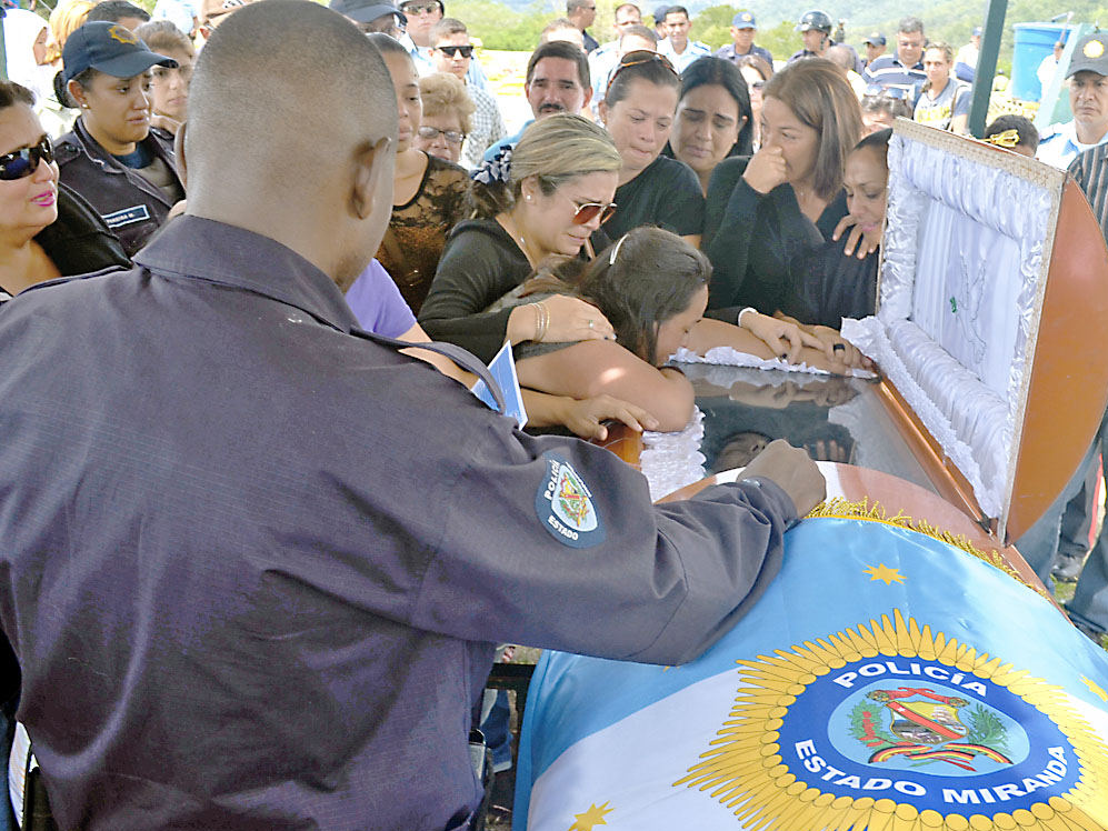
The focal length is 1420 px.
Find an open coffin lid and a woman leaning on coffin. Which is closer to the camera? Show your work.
Open coffin lid: at (992, 317), depth ≈ 271.4 cm
Woman leaning on coffin: at (784, 201), depth ≈ 351.0 cm
Compare the depths: 271.4 < 351.0
Closer to the camera: open coffin lid
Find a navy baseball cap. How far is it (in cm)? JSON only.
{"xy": [109, 51], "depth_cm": 343.3}
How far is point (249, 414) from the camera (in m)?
1.75
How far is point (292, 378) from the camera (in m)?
1.76
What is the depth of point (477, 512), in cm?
179.0
